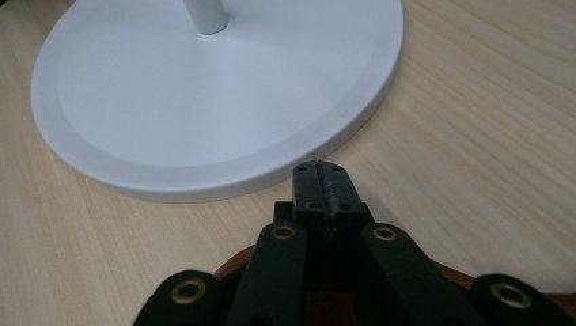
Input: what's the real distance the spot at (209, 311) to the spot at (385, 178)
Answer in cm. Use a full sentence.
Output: A string stretched from the spot at (209, 311) to the spot at (385, 178) would measure 9.5 cm.
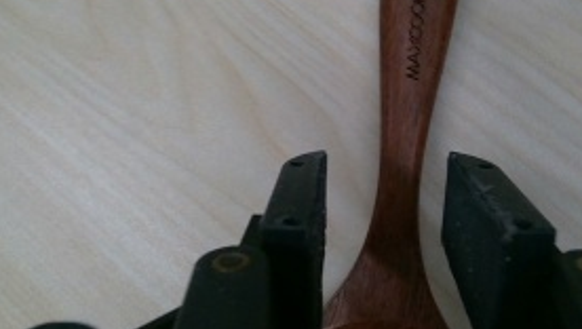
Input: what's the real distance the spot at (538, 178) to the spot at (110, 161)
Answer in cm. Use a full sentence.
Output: A string stretched from the spot at (538, 178) to the spot at (110, 161) would measure 13.4 cm.
